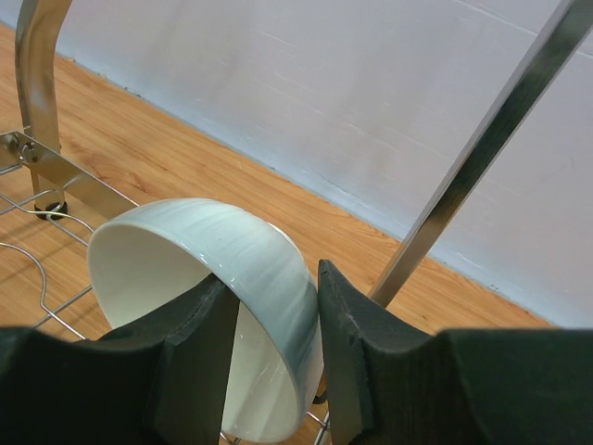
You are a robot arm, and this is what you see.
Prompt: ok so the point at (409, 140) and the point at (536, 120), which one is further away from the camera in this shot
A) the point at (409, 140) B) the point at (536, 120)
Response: A

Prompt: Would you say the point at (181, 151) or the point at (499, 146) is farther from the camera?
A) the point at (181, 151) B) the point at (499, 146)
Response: A

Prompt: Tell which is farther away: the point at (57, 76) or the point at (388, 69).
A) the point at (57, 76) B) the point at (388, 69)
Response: A

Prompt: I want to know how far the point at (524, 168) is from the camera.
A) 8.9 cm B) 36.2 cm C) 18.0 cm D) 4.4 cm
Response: B

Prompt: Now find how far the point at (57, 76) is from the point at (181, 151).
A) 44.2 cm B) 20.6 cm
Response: B

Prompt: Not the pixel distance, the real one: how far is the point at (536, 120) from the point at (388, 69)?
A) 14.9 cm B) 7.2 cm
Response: A

